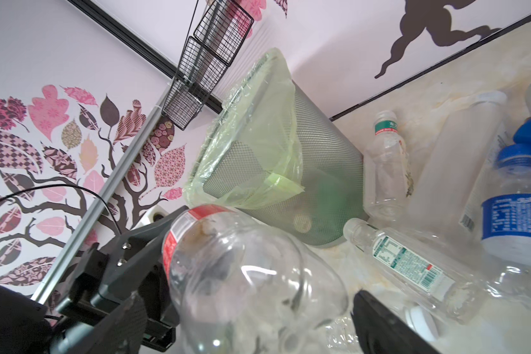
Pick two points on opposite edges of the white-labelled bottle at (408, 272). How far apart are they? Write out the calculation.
Real size ~ 5.5 cm
Endpoints: (398, 287), (427, 245)
Size in pixels = sqrt((427 - 398)**2 + (287 - 245)**2) = 51 px
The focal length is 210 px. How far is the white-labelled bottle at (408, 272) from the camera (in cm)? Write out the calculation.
Distance from the camera = focal length * real size / size in pixels = 210 * 5.5 / 51 = 22.6 cm
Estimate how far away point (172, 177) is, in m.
0.727
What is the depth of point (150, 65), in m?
0.745
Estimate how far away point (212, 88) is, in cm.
77.1
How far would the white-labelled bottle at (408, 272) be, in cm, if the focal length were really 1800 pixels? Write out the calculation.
Distance from the camera = focal length * real size / size in pixels = 1800 * 5.5 / 51 = 194.1 cm
